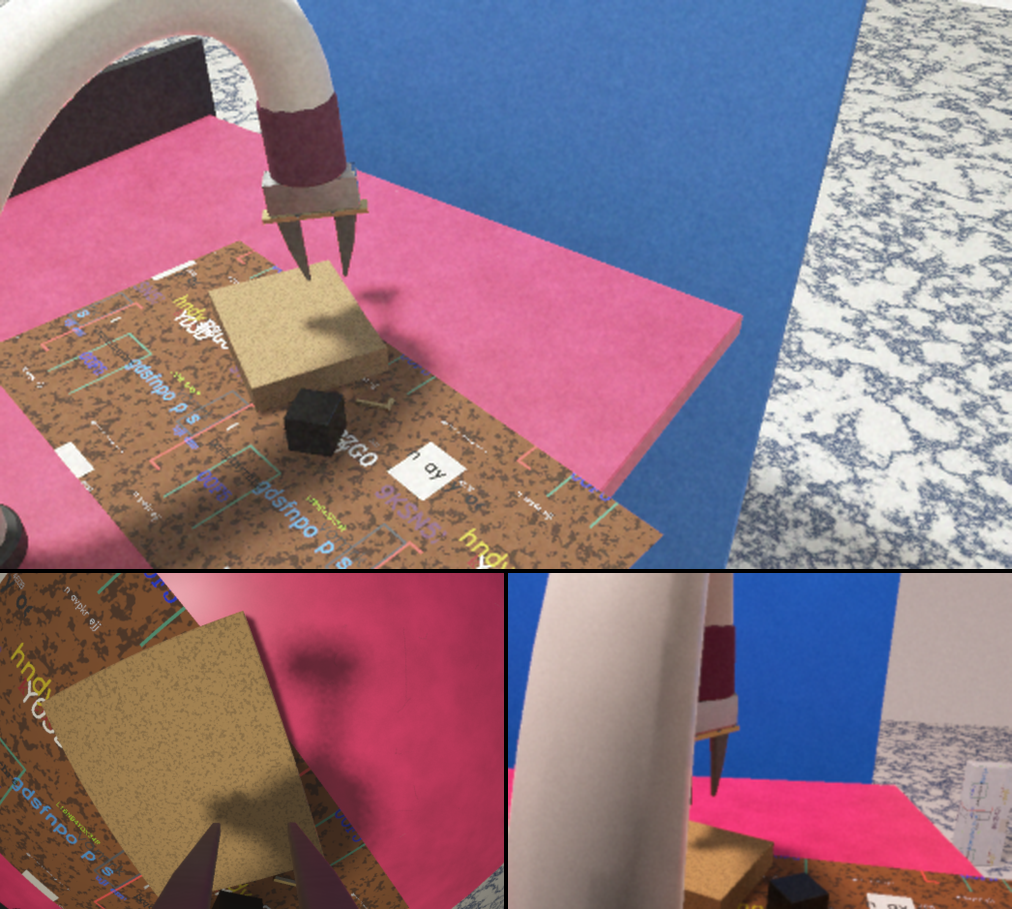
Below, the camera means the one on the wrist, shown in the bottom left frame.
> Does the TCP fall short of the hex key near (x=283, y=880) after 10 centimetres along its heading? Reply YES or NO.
NO
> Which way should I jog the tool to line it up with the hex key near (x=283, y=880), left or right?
Right
